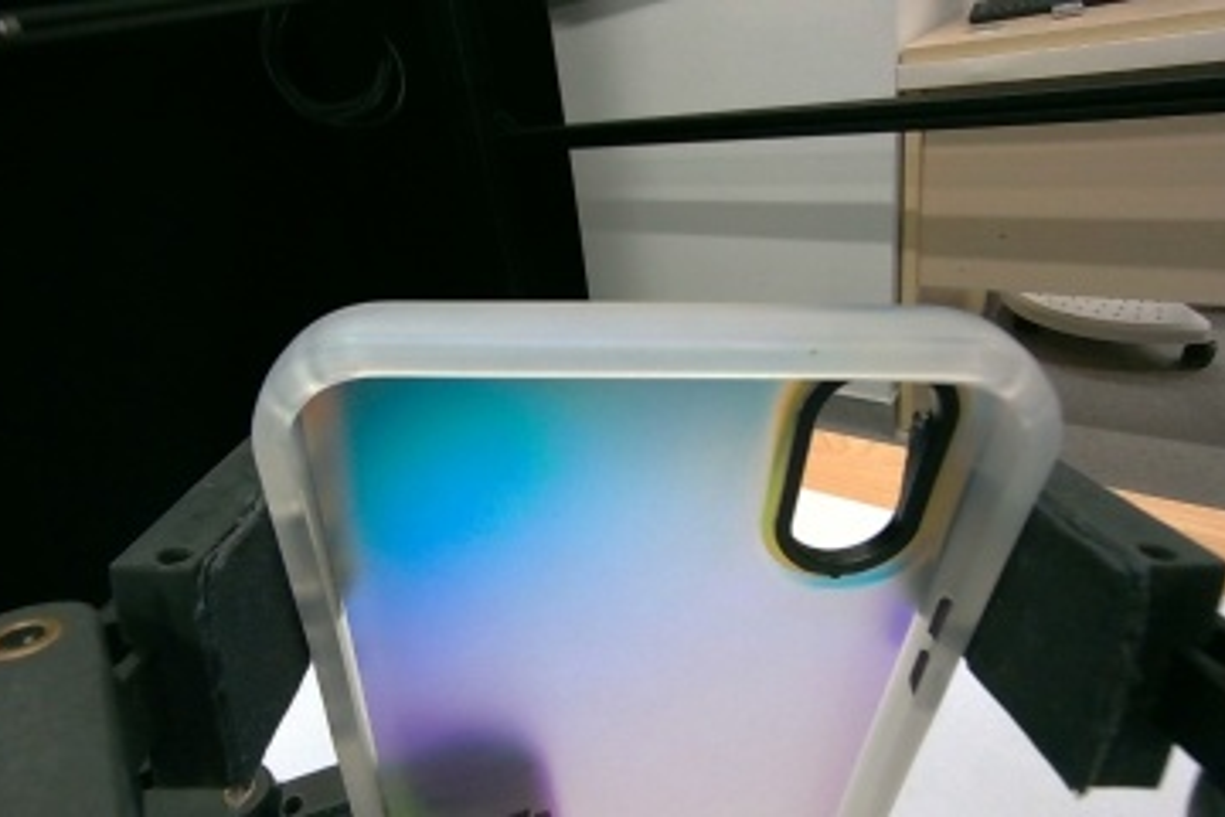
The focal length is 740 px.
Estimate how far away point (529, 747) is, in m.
0.09
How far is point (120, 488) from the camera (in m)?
1.24
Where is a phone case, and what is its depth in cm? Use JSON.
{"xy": [600, 655], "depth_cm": 8.1}
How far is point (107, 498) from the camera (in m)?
1.22
